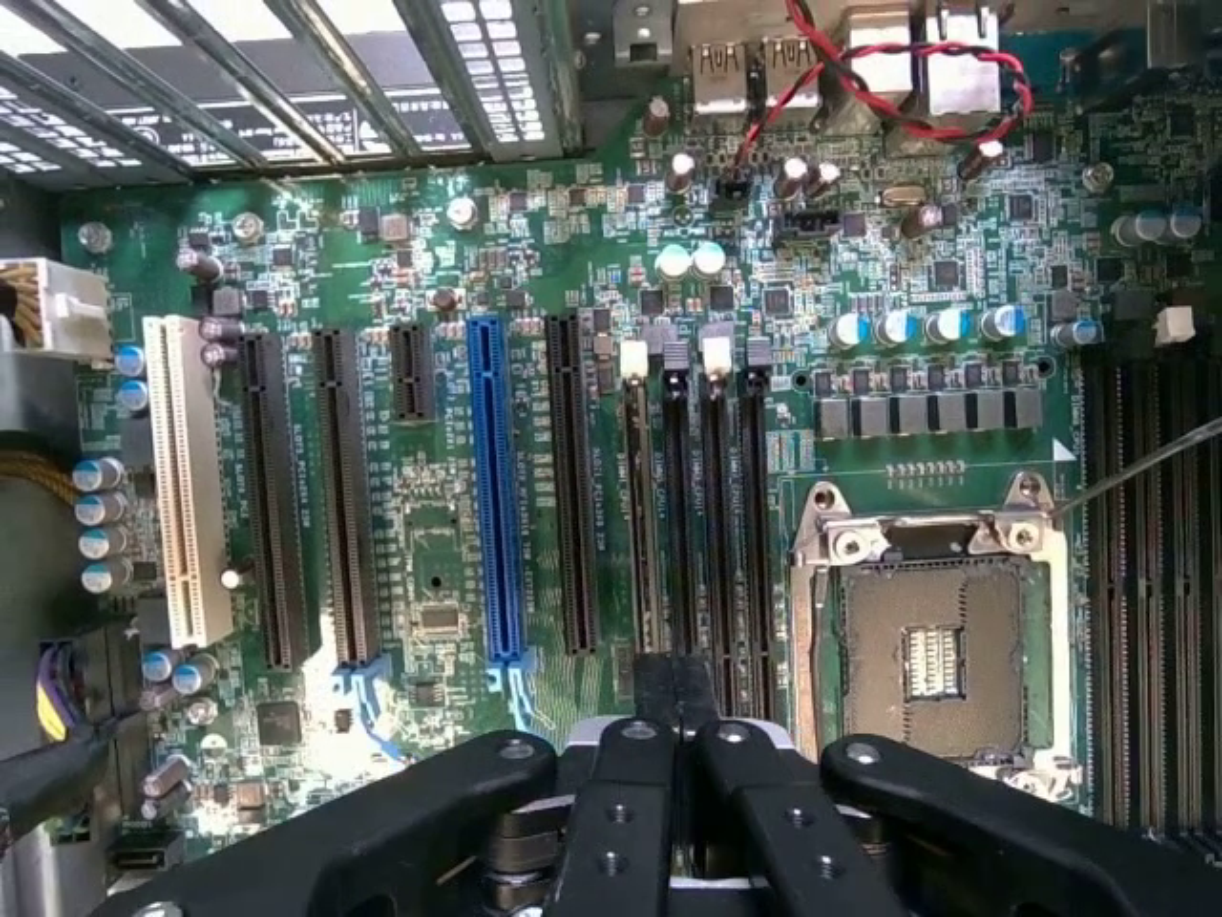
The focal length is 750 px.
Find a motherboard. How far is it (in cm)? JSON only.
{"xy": [482, 434], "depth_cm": 20.1}
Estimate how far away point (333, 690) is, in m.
0.196
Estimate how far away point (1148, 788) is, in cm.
20.9
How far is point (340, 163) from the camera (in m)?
0.202
